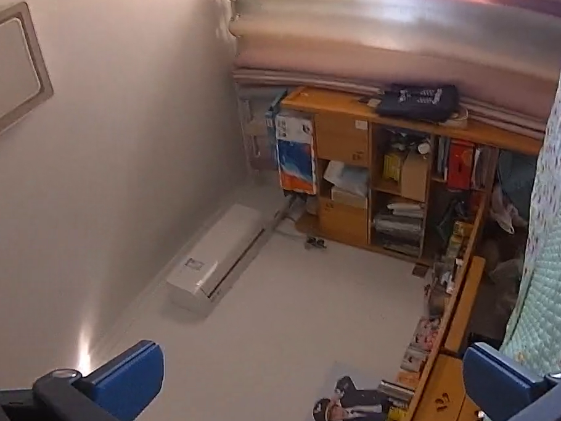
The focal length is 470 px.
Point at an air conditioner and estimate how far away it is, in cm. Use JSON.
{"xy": [206, 272], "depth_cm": 289.1}
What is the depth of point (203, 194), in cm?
319.5
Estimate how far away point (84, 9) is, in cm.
182.6
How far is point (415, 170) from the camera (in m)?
2.613
